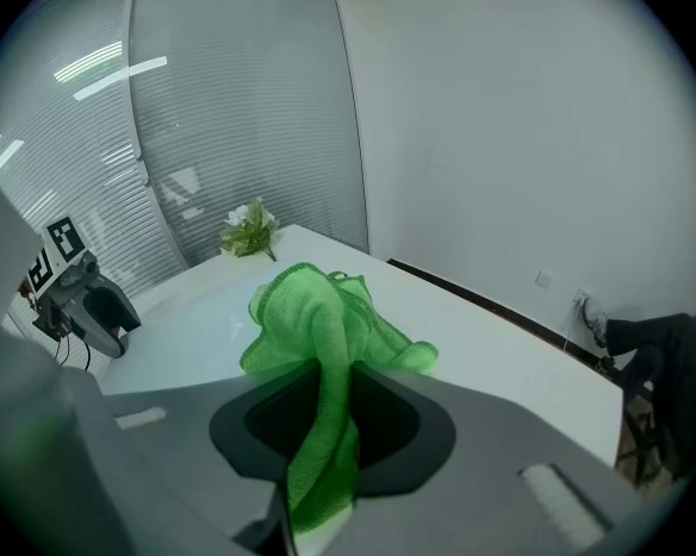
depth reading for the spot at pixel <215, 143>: 50.3cm
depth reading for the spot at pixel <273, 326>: 10.5cm
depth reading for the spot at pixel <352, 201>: 105.5cm
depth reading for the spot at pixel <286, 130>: 65.5cm
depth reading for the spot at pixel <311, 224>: 94.0cm
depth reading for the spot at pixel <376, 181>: 108.3cm
